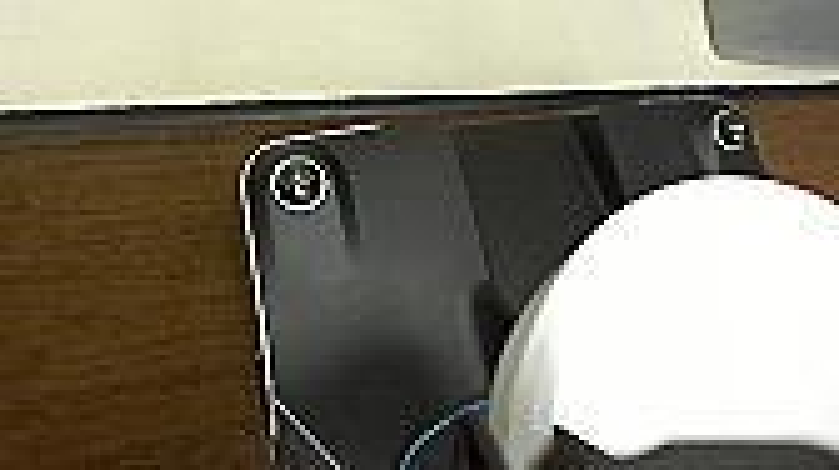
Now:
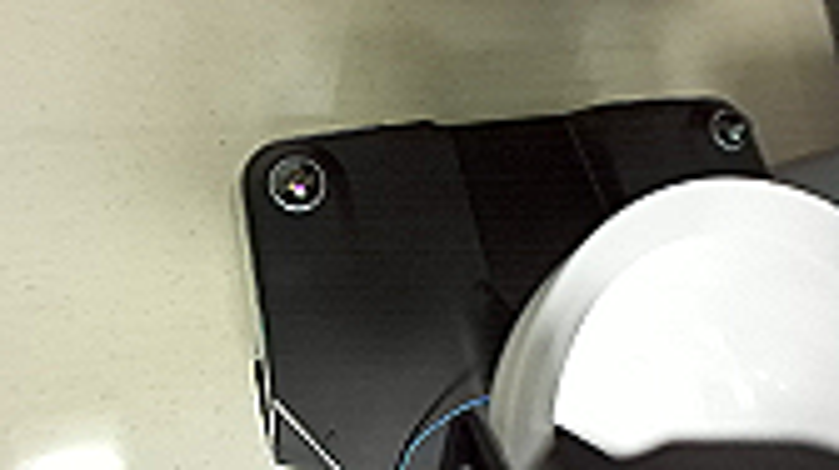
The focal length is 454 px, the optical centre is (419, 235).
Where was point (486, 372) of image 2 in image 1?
[487, 374]
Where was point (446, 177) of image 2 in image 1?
[448, 177]
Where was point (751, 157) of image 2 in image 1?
[751, 157]
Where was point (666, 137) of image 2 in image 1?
[667, 138]
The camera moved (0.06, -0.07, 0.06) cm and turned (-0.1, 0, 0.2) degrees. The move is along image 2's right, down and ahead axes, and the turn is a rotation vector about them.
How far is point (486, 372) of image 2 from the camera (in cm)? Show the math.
Same point in image 1: (487, 374)
Lens distortion: small
With the camera's turn undone = (487, 374) rotated by (0.1, 0, -0.2) degrees = (487, 373)
Disparity in x = 487 - 486 = 1 px, too small to triangulate
Depth ~ 43.1 cm
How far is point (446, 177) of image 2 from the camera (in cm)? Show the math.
Same point in image 1: (448, 177)
Lens distortion: small
With the camera's turn undone = (448, 177) rotated by (0.1, 0, -0.2) degrees = (448, 176)
Disparity in x = 448 - 446 = 2 px, too small to triangulate
Depth ~ 48.2 cm
